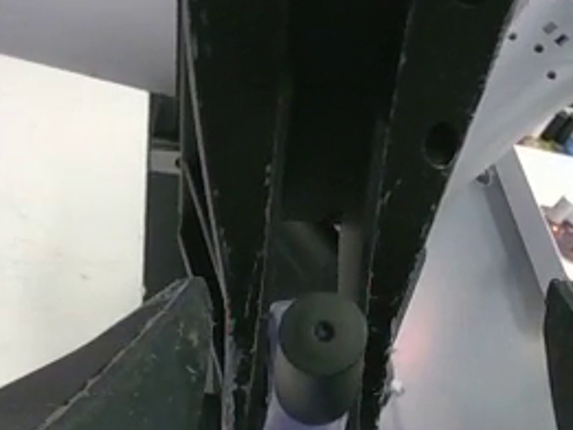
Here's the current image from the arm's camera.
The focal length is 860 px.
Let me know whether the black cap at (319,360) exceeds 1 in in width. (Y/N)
N
